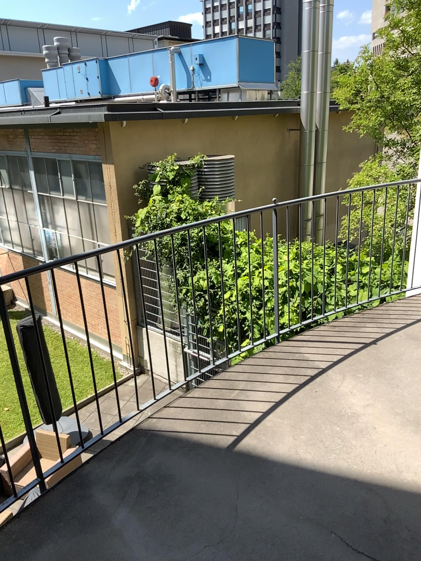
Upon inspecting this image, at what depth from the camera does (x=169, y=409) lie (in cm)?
268

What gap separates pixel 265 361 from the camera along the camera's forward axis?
3.15 m

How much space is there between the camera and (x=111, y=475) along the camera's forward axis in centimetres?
220

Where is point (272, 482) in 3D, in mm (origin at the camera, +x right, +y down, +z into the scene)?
(283, 945, 2125)

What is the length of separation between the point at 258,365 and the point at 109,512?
4.61ft

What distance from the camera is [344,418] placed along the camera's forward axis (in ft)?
8.32

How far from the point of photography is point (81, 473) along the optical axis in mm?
2217

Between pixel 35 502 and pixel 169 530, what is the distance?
628 mm

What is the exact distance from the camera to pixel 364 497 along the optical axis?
202cm

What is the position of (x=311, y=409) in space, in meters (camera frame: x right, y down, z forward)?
(0.57, 0.76, 2.62)

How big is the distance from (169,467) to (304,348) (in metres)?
1.43

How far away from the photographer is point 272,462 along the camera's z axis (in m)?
2.25

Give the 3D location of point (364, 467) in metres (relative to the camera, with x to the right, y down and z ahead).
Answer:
(0.72, 0.90, 2.19)

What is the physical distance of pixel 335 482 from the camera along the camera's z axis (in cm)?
211

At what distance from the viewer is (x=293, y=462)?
2240 mm
